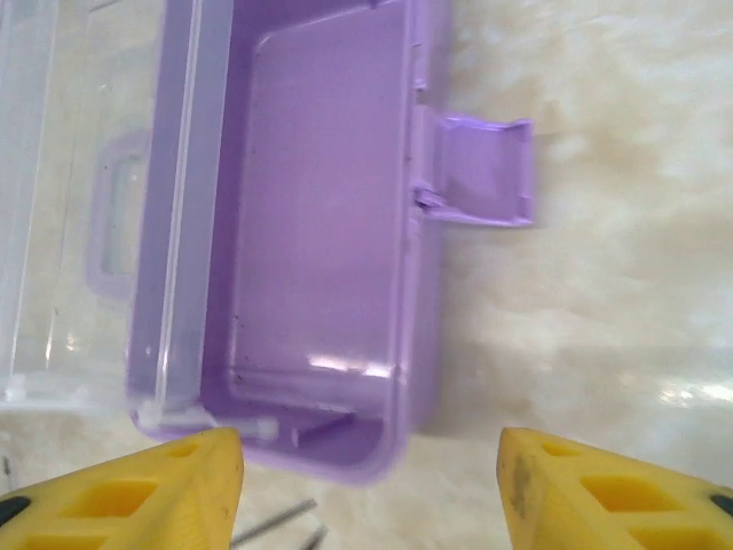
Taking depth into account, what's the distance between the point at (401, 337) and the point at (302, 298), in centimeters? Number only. 11.6
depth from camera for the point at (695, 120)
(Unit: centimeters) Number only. 20.2
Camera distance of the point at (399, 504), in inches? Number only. 9.4
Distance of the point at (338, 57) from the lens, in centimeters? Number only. 28.4
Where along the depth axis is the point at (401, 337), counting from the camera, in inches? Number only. 6.8
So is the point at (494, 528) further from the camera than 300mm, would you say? no
